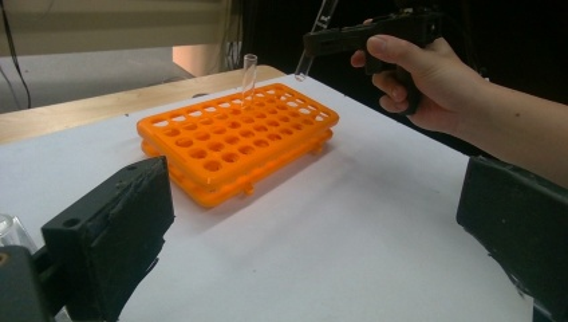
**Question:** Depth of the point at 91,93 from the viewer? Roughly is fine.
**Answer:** I'd say 165cm.

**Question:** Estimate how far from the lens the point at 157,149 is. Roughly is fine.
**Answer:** Somewhere near 30cm.

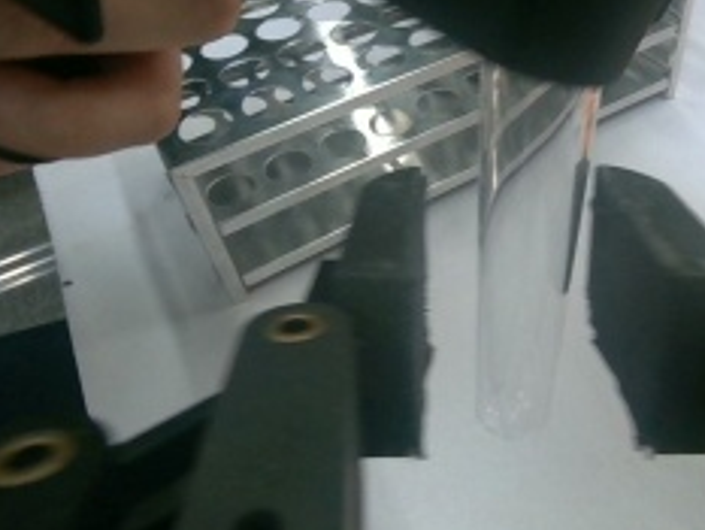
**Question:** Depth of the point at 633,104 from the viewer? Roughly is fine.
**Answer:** I'd say 32cm.

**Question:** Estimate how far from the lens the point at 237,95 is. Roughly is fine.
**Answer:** Somewhere near 25cm.

